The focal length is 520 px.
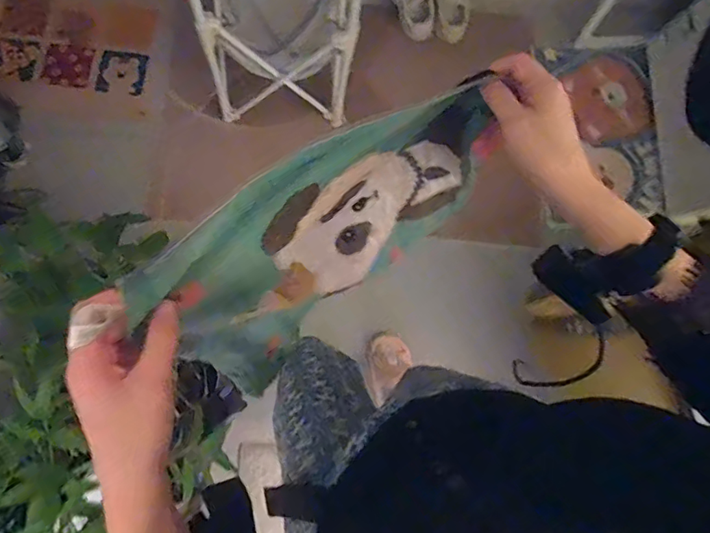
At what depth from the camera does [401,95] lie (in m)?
1.732

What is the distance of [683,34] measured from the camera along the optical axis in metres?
1.541

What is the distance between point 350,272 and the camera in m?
0.576

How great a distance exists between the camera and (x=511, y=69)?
427 mm

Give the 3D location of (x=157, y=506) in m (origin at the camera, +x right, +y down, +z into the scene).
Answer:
(-0.122, 0.145, 0.316)

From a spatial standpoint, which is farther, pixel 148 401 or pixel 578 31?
pixel 578 31

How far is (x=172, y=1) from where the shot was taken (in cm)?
153.7

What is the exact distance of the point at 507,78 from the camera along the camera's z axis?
431 millimetres

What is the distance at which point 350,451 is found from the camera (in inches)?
20.74

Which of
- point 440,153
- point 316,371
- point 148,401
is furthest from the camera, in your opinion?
point 316,371

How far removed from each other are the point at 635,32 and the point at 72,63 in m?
1.771

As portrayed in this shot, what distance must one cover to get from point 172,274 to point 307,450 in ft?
1.258

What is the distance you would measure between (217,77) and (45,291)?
0.735 metres

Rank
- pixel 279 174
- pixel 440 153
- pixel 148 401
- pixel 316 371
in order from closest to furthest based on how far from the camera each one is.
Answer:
pixel 148 401, pixel 279 174, pixel 440 153, pixel 316 371

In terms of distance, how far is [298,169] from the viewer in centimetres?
40.1

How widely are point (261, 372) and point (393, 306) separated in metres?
0.971

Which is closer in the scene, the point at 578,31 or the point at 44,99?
the point at 44,99

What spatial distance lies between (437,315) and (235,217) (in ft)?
3.889

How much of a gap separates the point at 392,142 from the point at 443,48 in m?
1.363

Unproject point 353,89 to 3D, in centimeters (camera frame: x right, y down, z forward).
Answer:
(-0.9, -59.5, 168.8)

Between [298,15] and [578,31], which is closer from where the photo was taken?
[298,15]

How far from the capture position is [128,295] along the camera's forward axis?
327mm

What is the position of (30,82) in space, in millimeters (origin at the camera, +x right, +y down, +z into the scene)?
(-1049, -597, 1548)
